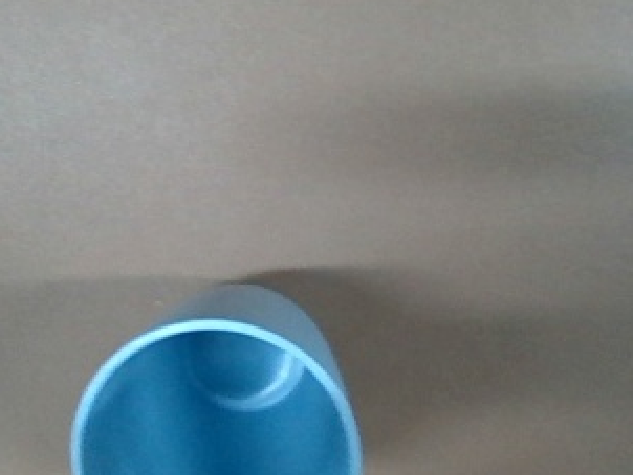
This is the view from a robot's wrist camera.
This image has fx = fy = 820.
From the camera's point of view, which is nearer: the spot at pixel (x=315, y=348) or the spot at pixel (x=28, y=157)?
the spot at pixel (x=315, y=348)
Estimate how far from the lens the spot at pixel (x=629, y=413) is.
32.3 centimetres
Report the depth value at the spot at pixel (x=495, y=17).
29.9 centimetres
